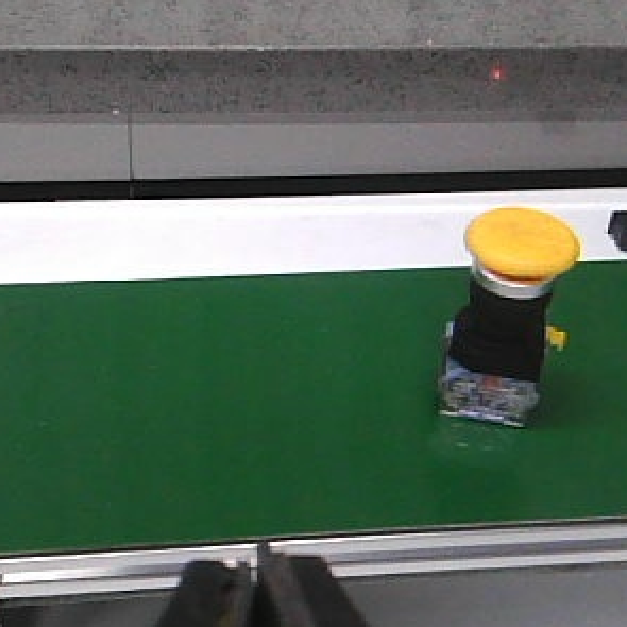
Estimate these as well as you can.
From what you can see, is the yellow button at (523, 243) narrow enough to fit between fingers opened to 6 centimeters? -> Yes
Centring the yellow button horizontally in the frame: does it need to travel right or left? -> Left
